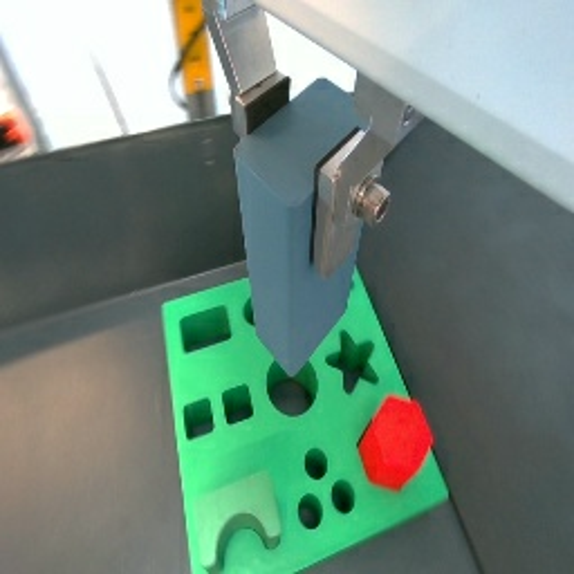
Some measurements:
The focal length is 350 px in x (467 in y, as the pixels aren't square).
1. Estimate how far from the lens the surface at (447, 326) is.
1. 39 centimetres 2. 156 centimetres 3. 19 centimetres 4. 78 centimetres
1
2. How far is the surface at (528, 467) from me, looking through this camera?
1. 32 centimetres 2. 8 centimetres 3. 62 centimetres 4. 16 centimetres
1
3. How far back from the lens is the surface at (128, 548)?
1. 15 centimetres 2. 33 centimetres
2
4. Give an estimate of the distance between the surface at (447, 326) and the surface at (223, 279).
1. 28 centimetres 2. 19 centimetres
1
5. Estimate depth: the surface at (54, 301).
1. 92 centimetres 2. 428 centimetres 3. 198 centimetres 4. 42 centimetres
4
